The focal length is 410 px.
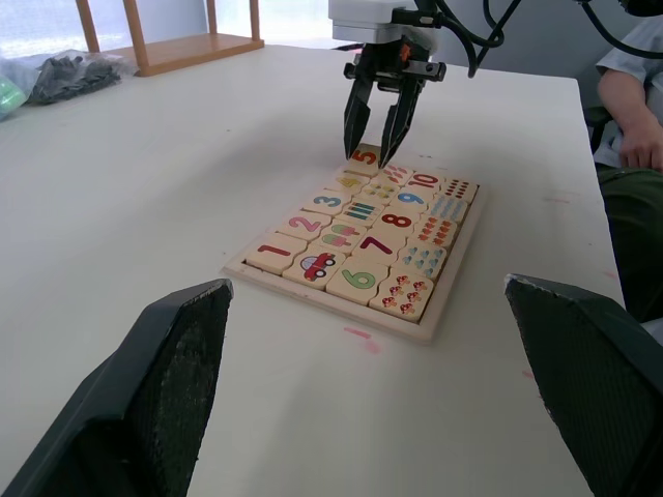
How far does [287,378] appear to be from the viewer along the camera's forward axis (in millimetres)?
183

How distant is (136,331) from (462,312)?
0.622 ft

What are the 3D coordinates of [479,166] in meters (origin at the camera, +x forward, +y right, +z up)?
(0.388, 0.139, 0.079)

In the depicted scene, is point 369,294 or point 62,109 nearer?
point 369,294

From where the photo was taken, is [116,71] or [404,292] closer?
[404,292]

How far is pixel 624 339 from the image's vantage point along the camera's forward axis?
0.065 m

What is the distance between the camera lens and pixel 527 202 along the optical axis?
33.2 cm

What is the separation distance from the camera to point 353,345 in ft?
0.659

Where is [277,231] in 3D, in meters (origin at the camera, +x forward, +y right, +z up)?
(0.275, -0.038, 0.012)

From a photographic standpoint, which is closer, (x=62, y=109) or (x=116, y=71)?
(x=62, y=109)

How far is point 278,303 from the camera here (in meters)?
0.223

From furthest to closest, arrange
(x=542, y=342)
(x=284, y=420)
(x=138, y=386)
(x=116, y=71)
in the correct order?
(x=116, y=71) → (x=284, y=420) → (x=542, y=342) → (x=138, y=386)

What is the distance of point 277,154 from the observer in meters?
0.390

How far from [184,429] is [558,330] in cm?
7.2

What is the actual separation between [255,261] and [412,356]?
0.355ft

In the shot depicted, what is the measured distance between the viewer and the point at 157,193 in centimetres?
32.1

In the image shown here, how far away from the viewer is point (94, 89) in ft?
1.820

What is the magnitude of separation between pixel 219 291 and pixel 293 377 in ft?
0.357

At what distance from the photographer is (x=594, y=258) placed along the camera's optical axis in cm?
27.1

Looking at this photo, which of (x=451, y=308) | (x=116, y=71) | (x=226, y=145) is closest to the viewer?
(x=451, y=308)

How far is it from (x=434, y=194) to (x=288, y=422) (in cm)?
22.2

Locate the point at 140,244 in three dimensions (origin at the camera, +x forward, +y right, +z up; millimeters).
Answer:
(261, -125, 3)

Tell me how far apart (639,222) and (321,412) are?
1.904 ft
